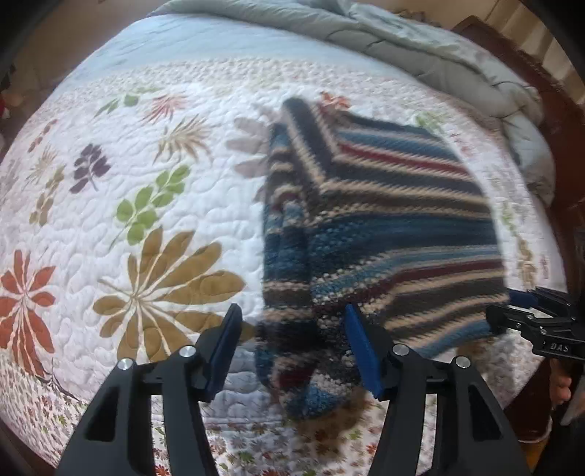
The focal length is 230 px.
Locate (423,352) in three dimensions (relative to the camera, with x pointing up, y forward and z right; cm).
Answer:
(-7.9, 13.5, 10.0)

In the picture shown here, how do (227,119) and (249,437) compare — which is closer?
(249,437)

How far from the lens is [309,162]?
140 millimetres

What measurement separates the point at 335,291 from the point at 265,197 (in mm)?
122

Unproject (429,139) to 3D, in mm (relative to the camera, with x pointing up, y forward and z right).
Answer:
(119, 193, 152)

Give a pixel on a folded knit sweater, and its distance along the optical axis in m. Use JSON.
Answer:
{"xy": [383, 204], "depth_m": 0.140}

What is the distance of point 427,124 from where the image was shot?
354mm

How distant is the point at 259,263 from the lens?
0.186 metres

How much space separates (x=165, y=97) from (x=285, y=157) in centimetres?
28.1

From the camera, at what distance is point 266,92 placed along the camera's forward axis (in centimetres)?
29.6

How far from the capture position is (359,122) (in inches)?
7.42

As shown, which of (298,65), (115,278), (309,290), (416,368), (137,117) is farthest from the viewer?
(298,65)

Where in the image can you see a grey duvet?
[420,48]

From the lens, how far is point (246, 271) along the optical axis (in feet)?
0.596

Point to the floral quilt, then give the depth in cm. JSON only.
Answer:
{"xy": [146, 183], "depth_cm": 19.5}

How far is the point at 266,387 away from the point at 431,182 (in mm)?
215

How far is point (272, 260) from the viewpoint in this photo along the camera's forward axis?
0.462 ft

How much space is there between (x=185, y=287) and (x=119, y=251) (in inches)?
3.04

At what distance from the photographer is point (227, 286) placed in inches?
6.85

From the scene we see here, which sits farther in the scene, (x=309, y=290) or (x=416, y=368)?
(x=309, y=290)
